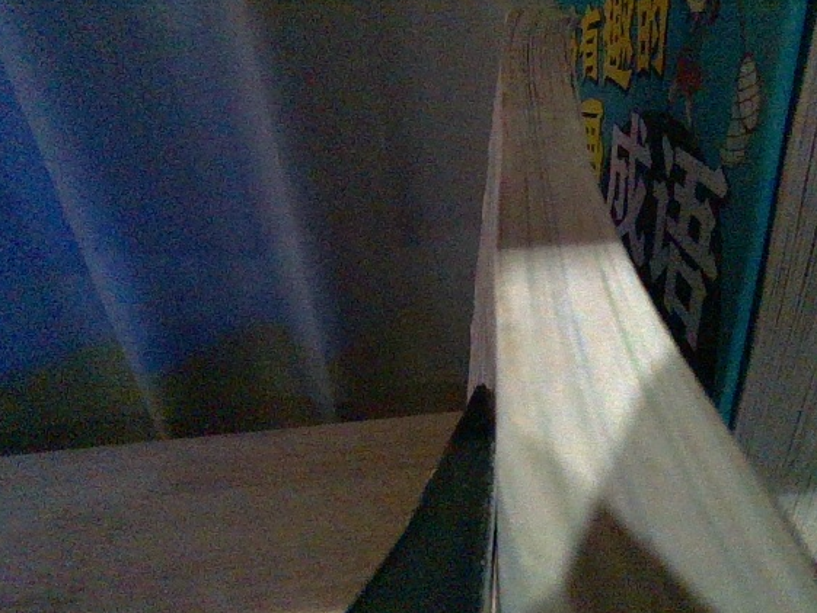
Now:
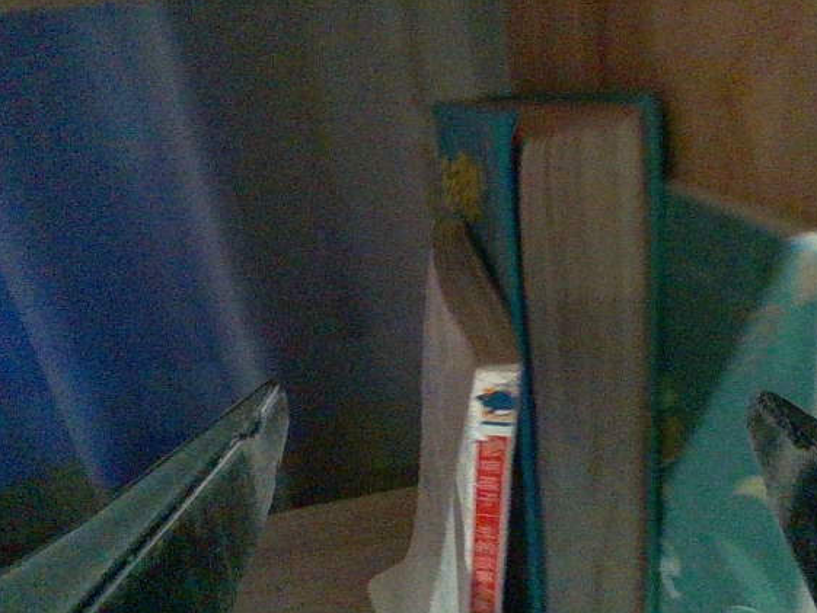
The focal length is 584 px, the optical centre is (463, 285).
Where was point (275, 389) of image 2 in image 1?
on the gripper
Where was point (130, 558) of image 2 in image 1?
on the gripper
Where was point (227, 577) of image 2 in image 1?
on the gripper
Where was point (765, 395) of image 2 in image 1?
on the gripper
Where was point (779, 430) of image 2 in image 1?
on the gripper
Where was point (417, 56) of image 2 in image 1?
out of view
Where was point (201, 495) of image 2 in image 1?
on the gripper
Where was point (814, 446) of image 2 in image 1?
on the gripper
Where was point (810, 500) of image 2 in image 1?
on the gripper
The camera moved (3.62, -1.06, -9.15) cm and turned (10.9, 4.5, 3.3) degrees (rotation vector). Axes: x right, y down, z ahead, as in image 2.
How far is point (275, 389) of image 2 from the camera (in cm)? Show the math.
Same point in image 1: it moves with the camera, so can't triangulate
Estimated depth ≈ 9.6 cm
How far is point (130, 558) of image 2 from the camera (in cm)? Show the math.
Same point in image 1: it moves with the camera, so can't triangulate
Estimated depth ≈ 6.3 cm
